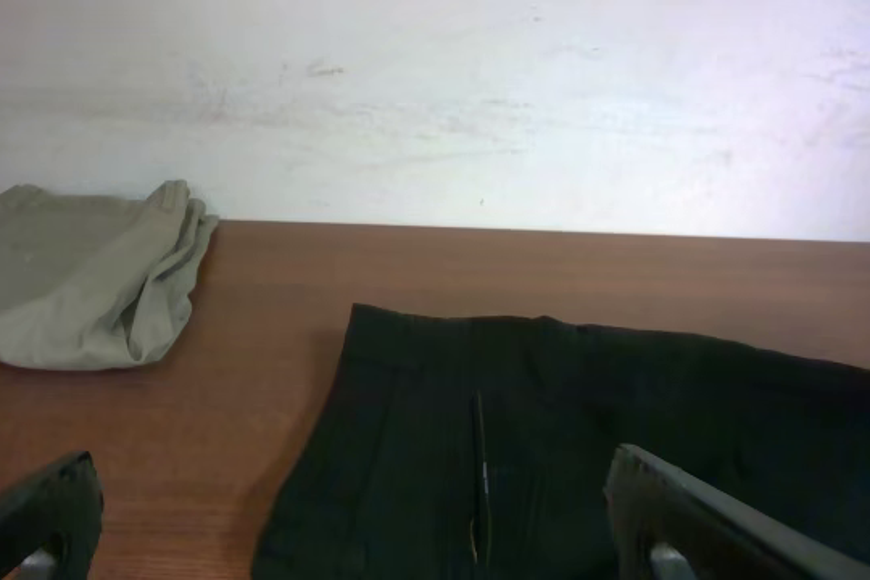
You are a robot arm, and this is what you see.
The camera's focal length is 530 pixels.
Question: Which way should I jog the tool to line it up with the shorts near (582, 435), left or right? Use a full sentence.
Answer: The side of the gripper that the shorts near (582, 435) is on is the right.

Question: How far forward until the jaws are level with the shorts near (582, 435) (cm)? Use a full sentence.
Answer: For the fingertips to be even with the shorts near (582, 435), the arm must advance 19.3 cm.

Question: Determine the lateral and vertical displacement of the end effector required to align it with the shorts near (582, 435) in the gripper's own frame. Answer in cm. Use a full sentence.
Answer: The in-plane displacement from the gripper axis to the shorts near (582, 435) amounts to 14.6 cm to the right and 16.1 cm down.

